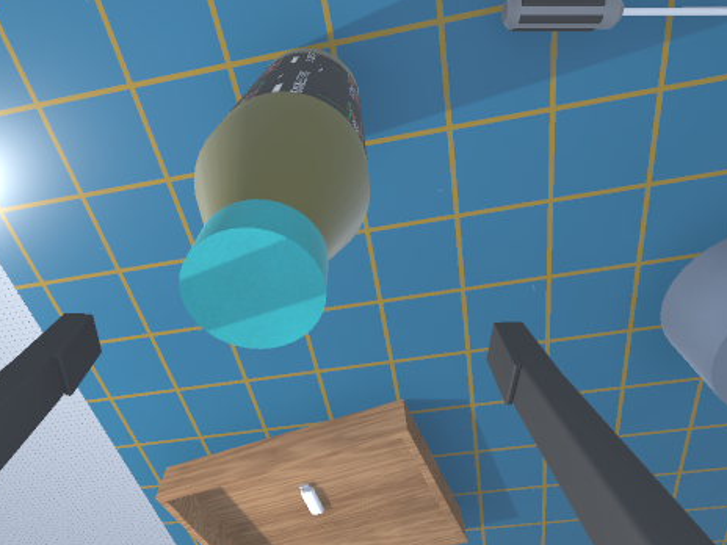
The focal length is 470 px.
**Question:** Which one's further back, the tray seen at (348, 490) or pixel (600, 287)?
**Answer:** The tray seen at (348, 490)

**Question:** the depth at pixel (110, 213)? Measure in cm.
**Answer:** 26.4 cm

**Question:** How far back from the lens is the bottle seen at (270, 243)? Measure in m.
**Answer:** 0.089 m

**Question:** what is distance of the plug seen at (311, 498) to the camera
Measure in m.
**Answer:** 0.401 m

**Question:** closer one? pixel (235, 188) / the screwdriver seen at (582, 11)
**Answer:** Pixel (235, 188)

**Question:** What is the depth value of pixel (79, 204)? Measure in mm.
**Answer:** 260 mm

